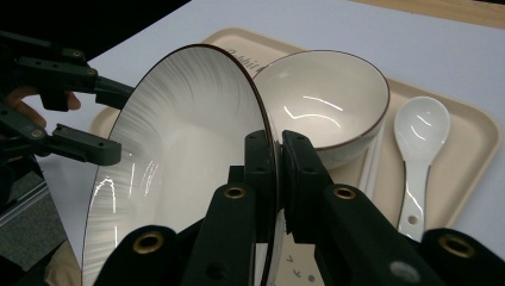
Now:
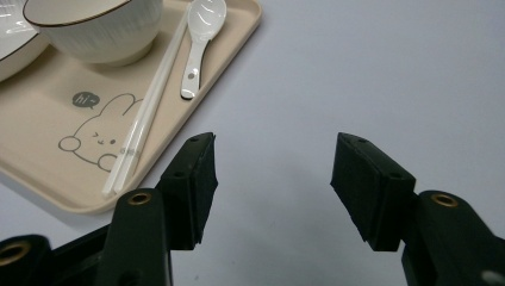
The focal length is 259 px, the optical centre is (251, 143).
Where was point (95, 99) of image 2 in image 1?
hidden
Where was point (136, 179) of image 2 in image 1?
out of view
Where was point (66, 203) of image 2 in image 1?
out of view
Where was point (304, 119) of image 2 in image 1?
out of view
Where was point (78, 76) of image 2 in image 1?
hidden
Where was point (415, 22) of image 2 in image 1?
out of view
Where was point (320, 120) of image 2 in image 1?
out of view
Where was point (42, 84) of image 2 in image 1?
hidden
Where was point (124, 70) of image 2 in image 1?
hidden
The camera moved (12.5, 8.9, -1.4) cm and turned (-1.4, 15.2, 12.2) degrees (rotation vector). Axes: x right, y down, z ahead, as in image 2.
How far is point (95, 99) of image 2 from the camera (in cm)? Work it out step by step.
In image 1: hidden, so can't triangulate
Depth ≈ 24.1 cm
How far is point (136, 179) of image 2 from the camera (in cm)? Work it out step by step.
In image 1: out of view, so can't triangulate
Depth ≈ 18.0 cm
